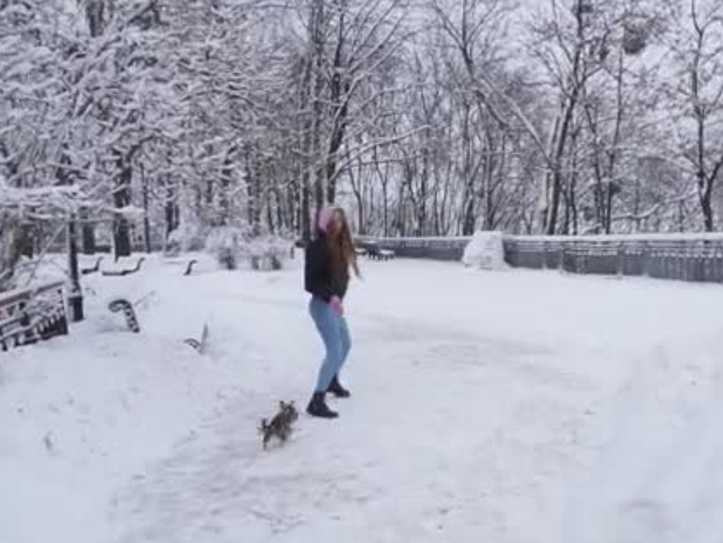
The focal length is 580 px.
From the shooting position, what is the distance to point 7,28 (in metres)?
5.80

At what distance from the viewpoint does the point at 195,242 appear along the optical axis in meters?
24.6

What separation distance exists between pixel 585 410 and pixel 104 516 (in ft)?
13.2

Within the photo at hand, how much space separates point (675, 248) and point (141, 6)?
12026 mm

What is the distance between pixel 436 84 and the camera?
33266 millimetres

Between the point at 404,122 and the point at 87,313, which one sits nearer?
the point at 87,313

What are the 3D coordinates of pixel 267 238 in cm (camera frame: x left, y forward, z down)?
(340, 2142, -120)

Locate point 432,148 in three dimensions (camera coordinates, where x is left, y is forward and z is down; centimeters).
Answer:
(-442, 3546, -757)

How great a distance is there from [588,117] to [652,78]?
3.49 metres

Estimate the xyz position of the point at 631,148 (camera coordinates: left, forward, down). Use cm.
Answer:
(-1265, 2636, -575)

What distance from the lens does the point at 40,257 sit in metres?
7.77

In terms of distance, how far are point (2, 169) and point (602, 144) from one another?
25.9 metres

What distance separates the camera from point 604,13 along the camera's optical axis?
21852 mm

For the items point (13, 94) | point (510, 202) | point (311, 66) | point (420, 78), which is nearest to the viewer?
point (13, 94)

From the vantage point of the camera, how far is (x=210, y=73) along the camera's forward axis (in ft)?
35.8

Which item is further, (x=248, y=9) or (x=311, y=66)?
(x=311, y=66)

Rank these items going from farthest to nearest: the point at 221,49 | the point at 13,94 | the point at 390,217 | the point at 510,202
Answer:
the point at 390,217
the point at 510,202
the point at 221,49
the point at 13,94

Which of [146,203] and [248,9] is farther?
[146,203]

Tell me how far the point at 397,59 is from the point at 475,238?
538 inches

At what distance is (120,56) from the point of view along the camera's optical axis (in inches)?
337

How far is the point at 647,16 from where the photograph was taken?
2157cm

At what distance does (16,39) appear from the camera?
5.46 meters

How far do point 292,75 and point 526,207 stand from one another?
73.8ft
